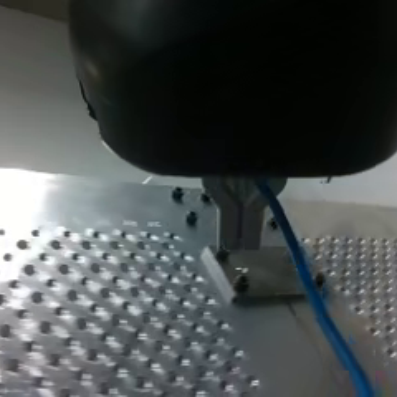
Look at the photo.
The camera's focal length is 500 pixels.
Need depth of point (x=156, y=362) from the camera. Give it in cm. -> 27.2 centimeters.
I want to know how far point (x=336, y=267) is from point (x=101, y=280). Give it in cm. -> 22.3 centimeters.
Does the camera see point (x=43, y=132) from a shorter distance than point (x=101, y=280)? -> No.
Given point (x=136, y=346) and point (x=5, y=80), return the one closer to the camera. -> Point (x=136, y=346).
I want the one farther from the camera, point (x=336, y=267) or point (x=19, y=189). -> Point (x=336, y=267).
Could you work out the distance between point (x=156, y=362) and point (x=43, y=132) in cm? -> 151.0 centimeters.
